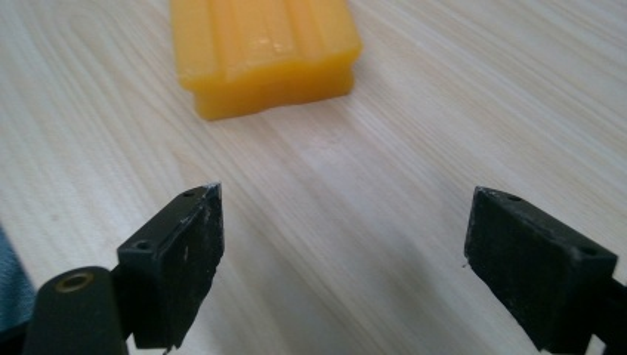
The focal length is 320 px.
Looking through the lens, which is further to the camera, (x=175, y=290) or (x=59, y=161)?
(x=59, y=161)

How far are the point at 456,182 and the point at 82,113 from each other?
6.66 inches

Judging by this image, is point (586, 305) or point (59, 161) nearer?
point (586, 305)

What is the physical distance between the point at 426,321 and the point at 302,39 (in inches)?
4.57

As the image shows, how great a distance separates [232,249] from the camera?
4.92 inches

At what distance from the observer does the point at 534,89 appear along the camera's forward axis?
0.492 feet

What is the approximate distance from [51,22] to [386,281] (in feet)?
0.688

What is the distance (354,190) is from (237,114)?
62 mm

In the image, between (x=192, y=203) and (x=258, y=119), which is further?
(x=258, y=119)

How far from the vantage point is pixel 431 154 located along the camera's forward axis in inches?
5.45

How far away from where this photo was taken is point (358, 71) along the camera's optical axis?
0.153 metres

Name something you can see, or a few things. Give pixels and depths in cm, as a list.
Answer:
- block (263, 51): 12.5 cm

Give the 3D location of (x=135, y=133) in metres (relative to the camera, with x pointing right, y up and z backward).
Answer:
(-0.079, 0.019, -0.142)

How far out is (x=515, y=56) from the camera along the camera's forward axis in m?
0.157

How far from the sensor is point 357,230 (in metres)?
0.127

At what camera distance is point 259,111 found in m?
0.147

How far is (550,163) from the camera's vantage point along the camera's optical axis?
13.5 centimetres

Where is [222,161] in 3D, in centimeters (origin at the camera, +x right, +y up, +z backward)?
(-3.8, 0.6, -13.7)
